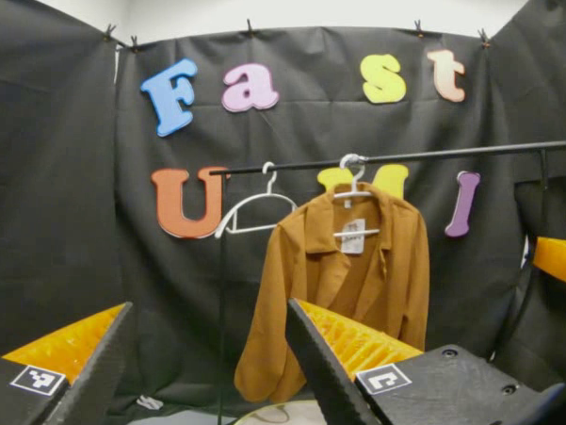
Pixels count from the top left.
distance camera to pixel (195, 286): 112.9 centimetres.
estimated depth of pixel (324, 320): 13.9 centimetres.
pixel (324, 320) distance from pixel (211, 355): 129.8 centimetres.
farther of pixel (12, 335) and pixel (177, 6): Pixel (177, 6).
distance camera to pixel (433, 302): 105.7 centimetres.
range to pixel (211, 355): 119.9 centimetres.
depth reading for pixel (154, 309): 113.9 centimetres.
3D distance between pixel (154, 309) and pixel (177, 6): 200.7 centimetres.
